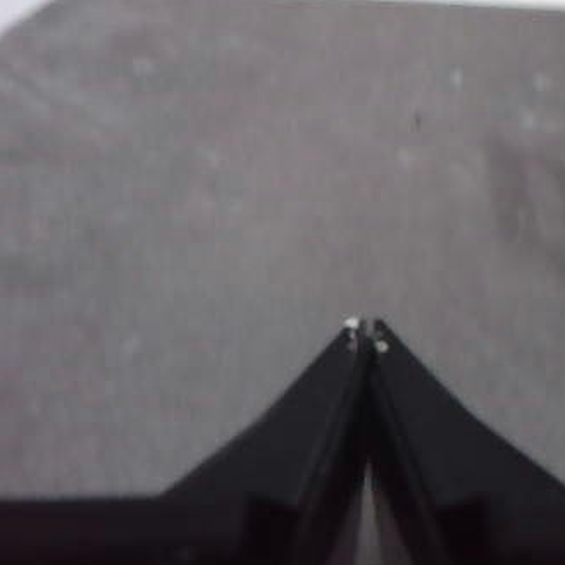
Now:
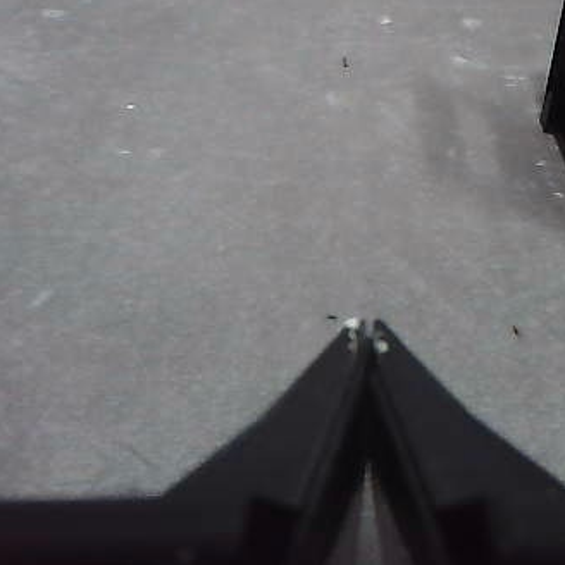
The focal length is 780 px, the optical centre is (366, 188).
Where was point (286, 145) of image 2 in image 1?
[361, 203]
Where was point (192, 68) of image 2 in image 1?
[271, 122]
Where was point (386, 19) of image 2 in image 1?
[458, 78]
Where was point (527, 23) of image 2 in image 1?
out of view
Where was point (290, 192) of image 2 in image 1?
[364, 249]
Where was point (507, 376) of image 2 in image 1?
out of view
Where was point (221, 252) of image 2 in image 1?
[298, 307]
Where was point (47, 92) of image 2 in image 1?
[137, 143]
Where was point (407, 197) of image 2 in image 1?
[478, 259]
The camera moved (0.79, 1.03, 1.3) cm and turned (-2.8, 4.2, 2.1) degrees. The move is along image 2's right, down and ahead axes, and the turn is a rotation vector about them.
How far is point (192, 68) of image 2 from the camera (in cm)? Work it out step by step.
In image 1: (271, 122)
Lens distortion: small
With the camera's turn undone = (271, 122) rotated by (2.8, -4.2, -2.1) degrees = (209, 87)
Parallax in y = 87 − 68 = 19 px
Pixels from centre = 87 − 188 = -101 px
Depth = (focal length × move down − pixels from centre × move ahead) / parallax = (780 × 1.03 − (-101) × 1.3) / 19 = (803.4 − (-131.3)) / 19 = 934.7 / 19 = 49.2 cm
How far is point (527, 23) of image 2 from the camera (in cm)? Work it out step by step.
In image 1: out of view, so can't triangulate
Estimated depth ≈ 58.7 cm
